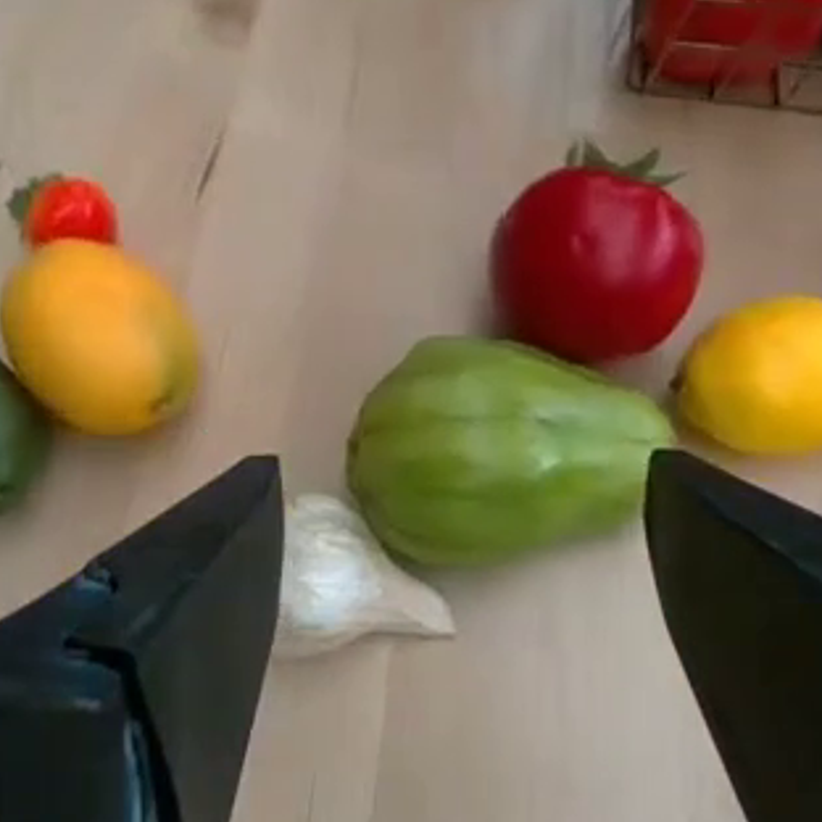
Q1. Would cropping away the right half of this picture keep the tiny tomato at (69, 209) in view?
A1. Yes

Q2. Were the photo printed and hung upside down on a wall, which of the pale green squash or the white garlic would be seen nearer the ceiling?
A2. The white garlic

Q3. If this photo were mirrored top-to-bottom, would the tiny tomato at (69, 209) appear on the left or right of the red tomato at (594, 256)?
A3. Left

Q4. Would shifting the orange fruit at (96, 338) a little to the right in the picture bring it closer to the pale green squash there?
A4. Yes

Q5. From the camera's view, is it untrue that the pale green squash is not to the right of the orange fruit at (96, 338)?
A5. Yes

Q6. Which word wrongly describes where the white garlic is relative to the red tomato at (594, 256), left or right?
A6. Right

